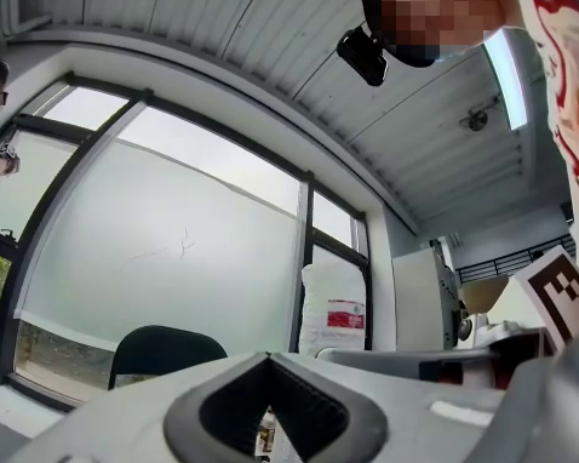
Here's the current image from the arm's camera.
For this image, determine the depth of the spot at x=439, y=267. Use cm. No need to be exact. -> From the look of it, the spot at x=439, y=267 is 140 cm from the camera.
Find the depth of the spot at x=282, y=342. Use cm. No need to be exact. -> Measured from the camera, the spot at x=282, y=342 is 108 cm away.
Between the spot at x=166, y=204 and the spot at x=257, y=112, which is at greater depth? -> Between the spot at x=166, y=204 and the spot at x=257, y=112, the greater distance from the camera belongs to the spot at x=257, y=112.
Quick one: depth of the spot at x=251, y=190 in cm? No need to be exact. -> The spot at x=251, y=190 appears at a camera distance of 143 cm.
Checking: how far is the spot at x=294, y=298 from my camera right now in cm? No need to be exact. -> From the look of it, the spot at x=294, y=298 is 121 cm from the camera.
